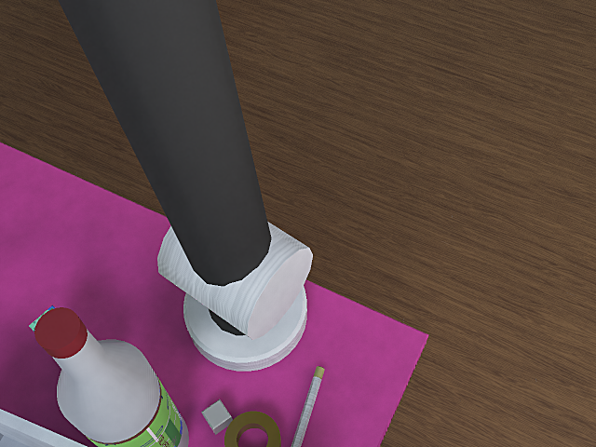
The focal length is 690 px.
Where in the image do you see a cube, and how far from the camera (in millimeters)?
(217, 416), 703 millimeters

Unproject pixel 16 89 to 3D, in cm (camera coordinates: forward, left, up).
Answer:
(214.2, 87.5, 41.5)

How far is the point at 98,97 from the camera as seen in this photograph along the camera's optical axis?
2116mm

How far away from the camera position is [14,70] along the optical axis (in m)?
2.185

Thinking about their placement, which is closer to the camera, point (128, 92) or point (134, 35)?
point (134, 35)

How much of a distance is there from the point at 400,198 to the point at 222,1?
0.969m

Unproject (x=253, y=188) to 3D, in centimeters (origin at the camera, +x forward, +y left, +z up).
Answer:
(53.3, 3.4, 2.7)

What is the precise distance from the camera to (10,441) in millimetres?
716

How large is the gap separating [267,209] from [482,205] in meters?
0.585

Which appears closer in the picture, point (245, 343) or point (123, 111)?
point (123, 111)

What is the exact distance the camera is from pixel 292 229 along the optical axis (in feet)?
6.069

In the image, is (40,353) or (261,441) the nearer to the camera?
(261,441)

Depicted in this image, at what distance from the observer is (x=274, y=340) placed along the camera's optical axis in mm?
731

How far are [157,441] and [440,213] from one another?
136.5 centimetres

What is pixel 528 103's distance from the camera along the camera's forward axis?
205.2 cm

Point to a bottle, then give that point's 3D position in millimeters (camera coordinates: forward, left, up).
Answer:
(108, 386), at (516, 142, -122)

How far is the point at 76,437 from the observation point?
0.719 m

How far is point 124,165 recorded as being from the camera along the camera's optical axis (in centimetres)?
197.8

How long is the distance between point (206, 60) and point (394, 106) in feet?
5.671
